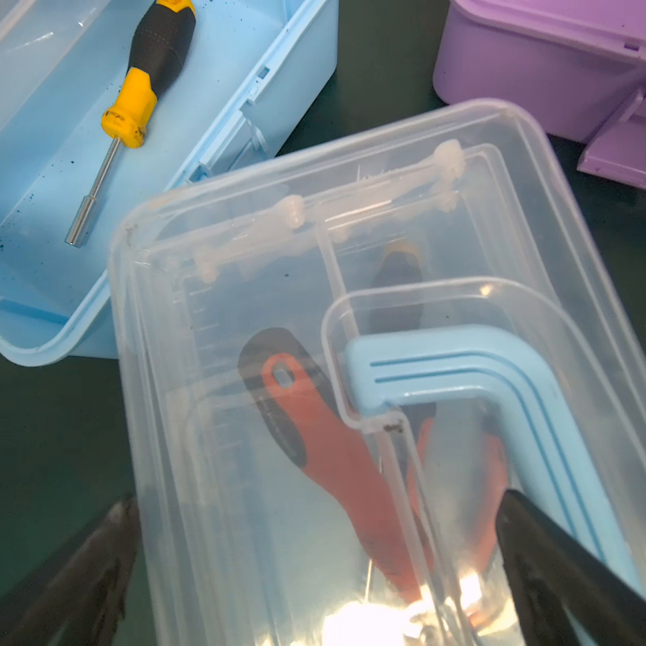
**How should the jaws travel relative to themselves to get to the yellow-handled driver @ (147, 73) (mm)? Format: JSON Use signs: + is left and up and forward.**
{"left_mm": 118, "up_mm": 114, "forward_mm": 229}

